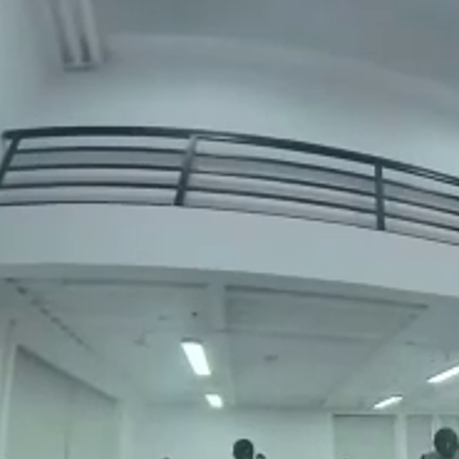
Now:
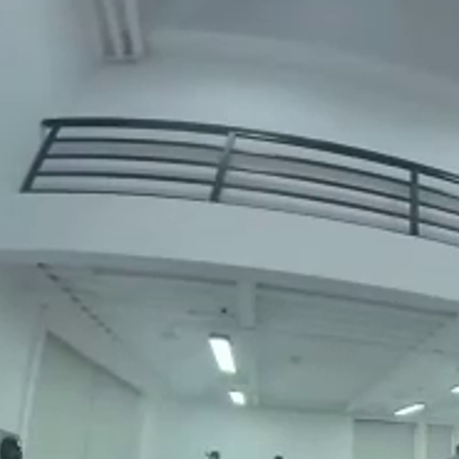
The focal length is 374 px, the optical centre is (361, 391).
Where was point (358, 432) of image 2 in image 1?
[338, 428]
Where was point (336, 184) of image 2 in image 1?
[300, 183]
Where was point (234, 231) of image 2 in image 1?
[201, 235]
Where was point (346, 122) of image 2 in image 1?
[308, 120]
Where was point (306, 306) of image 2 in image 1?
[277, 305]
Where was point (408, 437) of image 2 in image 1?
[387, 430]
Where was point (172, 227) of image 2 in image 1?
[138, 233]
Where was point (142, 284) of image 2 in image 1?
[111, 292]
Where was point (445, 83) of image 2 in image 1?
[406, 76]
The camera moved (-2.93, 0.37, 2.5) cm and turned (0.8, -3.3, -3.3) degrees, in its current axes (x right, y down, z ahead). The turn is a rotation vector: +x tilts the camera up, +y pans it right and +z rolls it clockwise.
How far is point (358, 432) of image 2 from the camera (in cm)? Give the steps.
Same point in image 1: (338, 428)
Lens distortion: small
With the camera's turn undone = (338, 428) rotated by (-0.8, 3.3, 3.3) degrees = (357, 432)
Shift in x = 357 - 358 = -1 px, too small to triangulate
Estimated depth: about 770.8 cm
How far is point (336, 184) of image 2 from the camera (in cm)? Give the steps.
Same point in image 1: (300, 183)
Lens distortion: too large to triangulate
Estimated depth: about 297.8 cm
